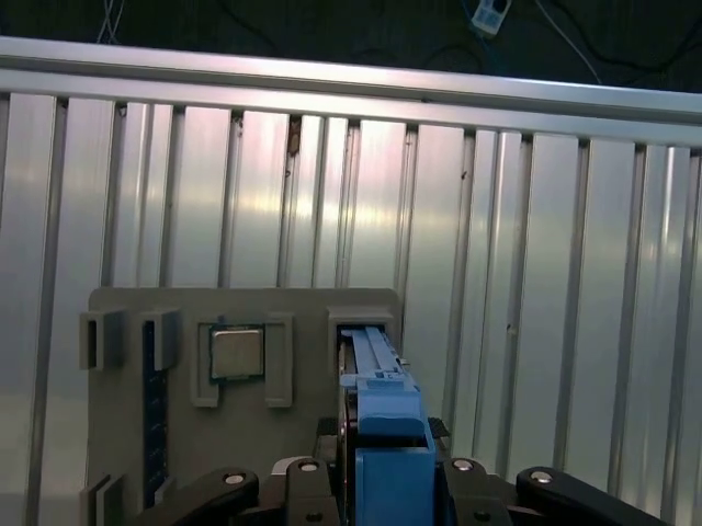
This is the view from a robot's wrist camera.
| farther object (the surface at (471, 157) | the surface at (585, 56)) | The surface at (585, 56). |
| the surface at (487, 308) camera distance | 30 cm. |
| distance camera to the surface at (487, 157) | 30 cm. |
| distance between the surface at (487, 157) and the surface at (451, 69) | 97 cm. |
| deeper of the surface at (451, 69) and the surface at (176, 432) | The surface at (451, 69). |
